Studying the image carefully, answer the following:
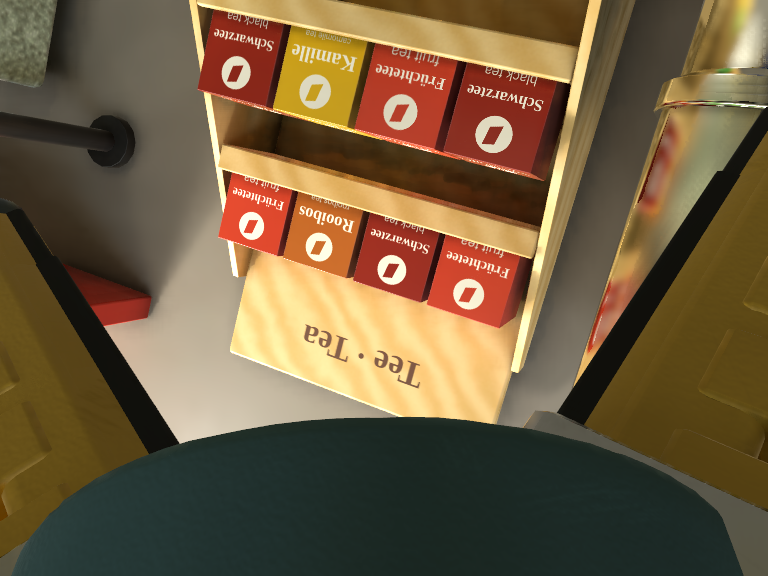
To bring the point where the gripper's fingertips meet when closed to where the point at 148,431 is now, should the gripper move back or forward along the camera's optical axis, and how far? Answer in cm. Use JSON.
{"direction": "back", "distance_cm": 4.3}

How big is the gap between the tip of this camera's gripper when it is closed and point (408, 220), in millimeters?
497

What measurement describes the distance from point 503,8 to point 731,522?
0.682m

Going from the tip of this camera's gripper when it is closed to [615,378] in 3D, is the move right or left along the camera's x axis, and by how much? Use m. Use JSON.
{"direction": "right", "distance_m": 0.023}

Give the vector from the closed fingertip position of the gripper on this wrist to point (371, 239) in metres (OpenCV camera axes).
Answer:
(-0.012, -0.033, 0.518)

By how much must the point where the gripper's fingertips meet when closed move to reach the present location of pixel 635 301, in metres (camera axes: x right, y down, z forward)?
(0.027, 0.013, -0.041)

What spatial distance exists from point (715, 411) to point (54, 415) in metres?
0.066

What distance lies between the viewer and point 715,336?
0.069 metres

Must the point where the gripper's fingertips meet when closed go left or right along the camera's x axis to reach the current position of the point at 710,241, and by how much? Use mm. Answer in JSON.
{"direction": "right", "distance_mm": 37}

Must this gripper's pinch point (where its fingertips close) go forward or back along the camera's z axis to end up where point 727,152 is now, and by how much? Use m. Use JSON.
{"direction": "forward", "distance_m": 0.223}

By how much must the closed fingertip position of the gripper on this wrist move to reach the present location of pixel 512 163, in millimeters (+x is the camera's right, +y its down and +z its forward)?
(93, -79, 391)

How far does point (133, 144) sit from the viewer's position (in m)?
0.862

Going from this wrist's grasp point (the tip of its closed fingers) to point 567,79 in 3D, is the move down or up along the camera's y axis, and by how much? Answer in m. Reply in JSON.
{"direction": "up", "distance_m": 0.132}

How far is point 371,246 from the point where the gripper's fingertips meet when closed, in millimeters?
520

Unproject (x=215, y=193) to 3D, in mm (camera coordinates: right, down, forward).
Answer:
(-200, -112, 834)

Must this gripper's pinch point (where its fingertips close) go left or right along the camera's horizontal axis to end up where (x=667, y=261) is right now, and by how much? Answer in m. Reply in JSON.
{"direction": "right", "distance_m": 0.032}

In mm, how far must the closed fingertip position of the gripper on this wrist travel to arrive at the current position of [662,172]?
304

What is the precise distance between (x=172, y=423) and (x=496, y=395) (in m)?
0.424

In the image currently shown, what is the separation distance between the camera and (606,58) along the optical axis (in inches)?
22.26

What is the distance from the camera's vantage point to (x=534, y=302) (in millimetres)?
618
